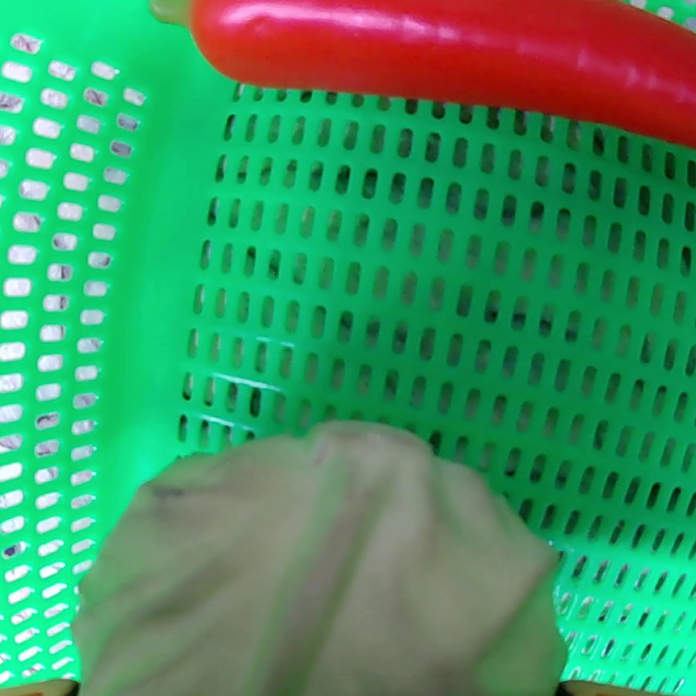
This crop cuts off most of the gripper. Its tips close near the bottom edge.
Distance from the fingertips to the cabbage: 1.0 inches.
Only counting the approach direction, the red chili is forward of the fingertip plane by 1.8 inches.
Aligning the claw with the red chili in the tool frame takes 1.3 inches to the right and 4.1 inches up.
